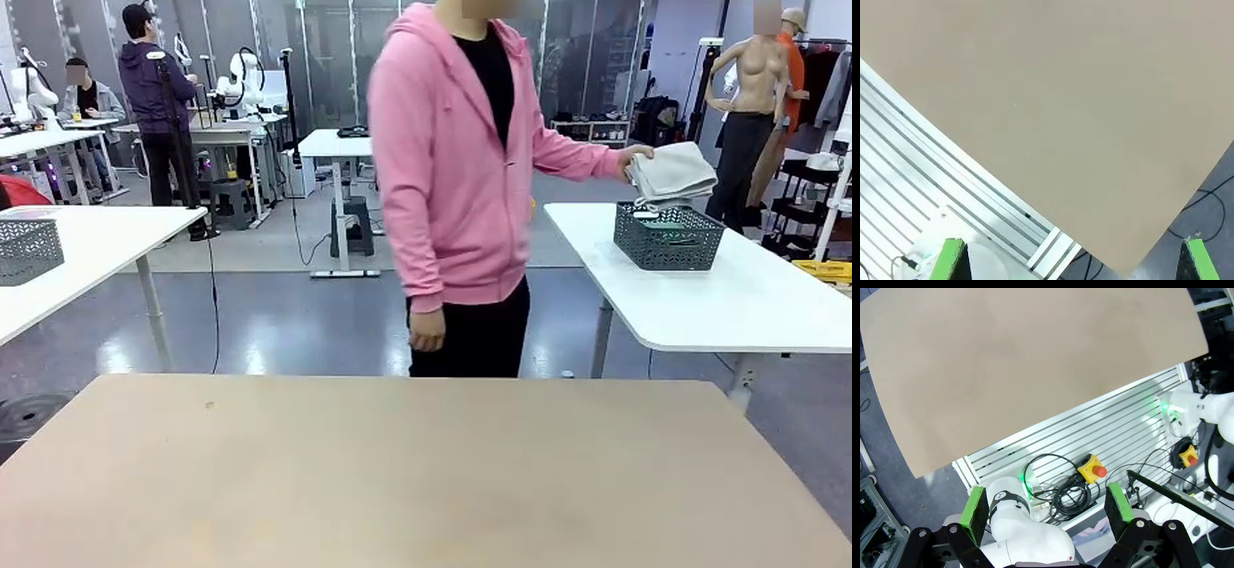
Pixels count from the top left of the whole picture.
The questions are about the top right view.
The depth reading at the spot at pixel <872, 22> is 54.3 centimetres.
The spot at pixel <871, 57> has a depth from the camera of 53.8 centimetres.
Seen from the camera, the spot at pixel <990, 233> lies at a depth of 64.3 centimetres.
